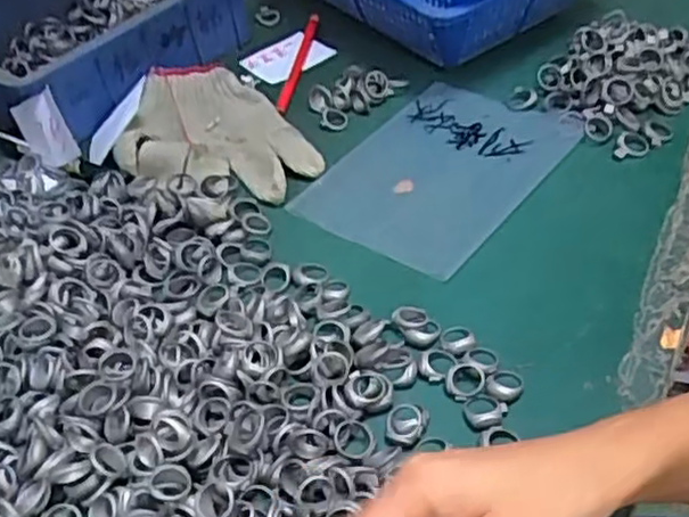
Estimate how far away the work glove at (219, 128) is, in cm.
61.1
